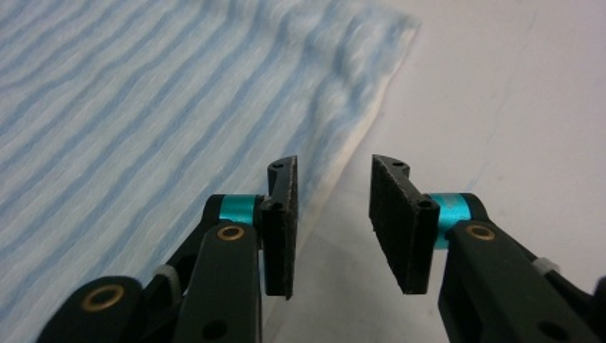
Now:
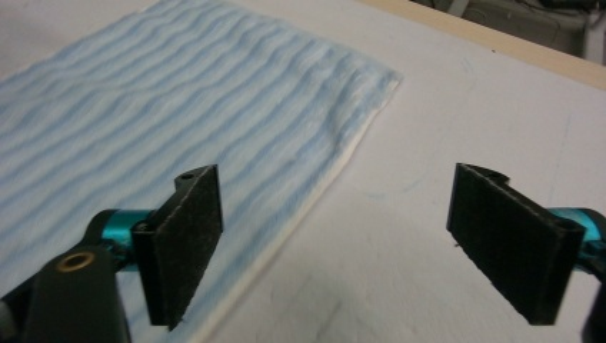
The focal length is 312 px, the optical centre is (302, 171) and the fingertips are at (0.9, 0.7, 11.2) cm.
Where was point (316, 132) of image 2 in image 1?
[303, 118]
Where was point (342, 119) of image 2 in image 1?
[341, 95]
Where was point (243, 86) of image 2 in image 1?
[196, 58]
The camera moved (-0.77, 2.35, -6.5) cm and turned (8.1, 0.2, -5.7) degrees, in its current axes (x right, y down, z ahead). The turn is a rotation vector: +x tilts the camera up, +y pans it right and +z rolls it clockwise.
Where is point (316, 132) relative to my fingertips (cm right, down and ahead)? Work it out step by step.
Same point in image 1: (303, 118)
Lens distortion: small
With the camera's turn undone = (303, 118) rotated by (-8.1, -0.2, 5.7) degrees = (305, 163)
Disparity in y = 163 - 132 = 31 px
Pixels from centre = 163 - 171 = -8 px
Depth = (focal length * move down - pixels from centre * move ahead) / disparity = (312 * 2.35 - (-8) * (-6.5)) / 31 = (733.2 - 52) / 31 = 681.2 / 31 = 22.0 cm
Right of the camera = (x - centre x) * depth / focal length = (316 - 302) * 22.0 / 312 = 1.0 cm
Down from the camera = (y - centre y) * depth / focal length = (132 - 171) * 22.0 / 312 = -2.8 cm
From the fingertips = (right, down, depth) - fingertips = (1.0, -2.8, 22.0) - (0.9, 0.7, 11.2) = (0.1, -3.5, 10.8) cm
Between the fingers? no
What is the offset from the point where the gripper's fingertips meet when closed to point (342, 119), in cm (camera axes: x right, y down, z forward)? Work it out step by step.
Same point in image 1: (341, 95)
Lens distortion: small
With the camera's turn undone = (341, 95) rotated by (-8.1, -0.2, 5.7) degrees = (344, 144)
Disparity in y = 144 - 119 = 25 px
Pixels from centre = 144 - 171 = -27 px
Depth = (focal length * move down - pixels from centre * move ahead) / disparity = (312 * 2.35 - (-27) * (-6.5)) / 25 = (733.2 - 175.5) / 25 = 557.7 / 25 = 22.3 cm
Right of the camera = (x - centre x) * depth / focal length = (342 - 302) * 22.3 / 312 = 2.9 cm
Down from the camera = (y - centre y) * depth / focal length = (119 - 171) * 22.3 / 312 = -3.7 cm
From the fingertips = (right, down, depth) - fingertips = (2.9, -3.7, 22.3) - (0.9, 0.7, 11.2) = (2.0, -4.4, 11.1) cm
Between the fingers? no
